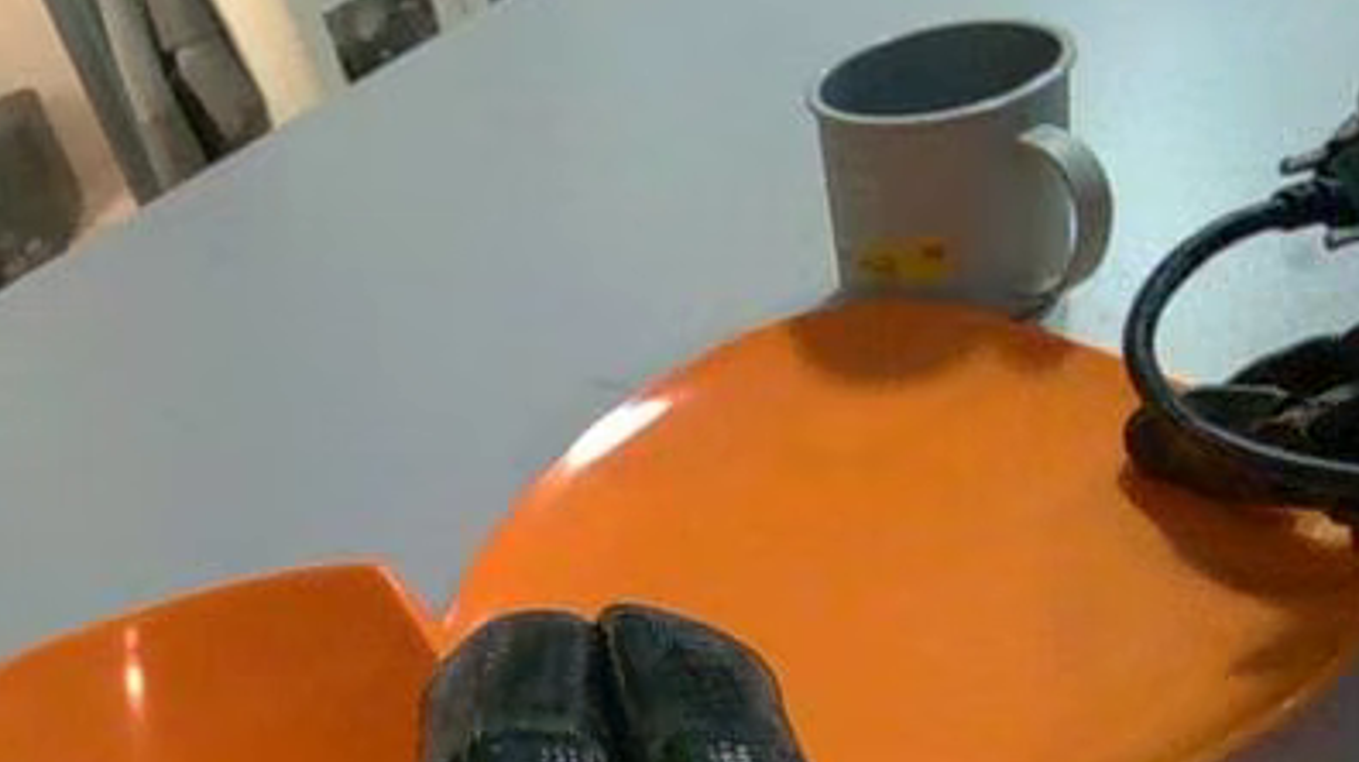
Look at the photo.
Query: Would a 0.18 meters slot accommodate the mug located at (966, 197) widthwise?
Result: yes
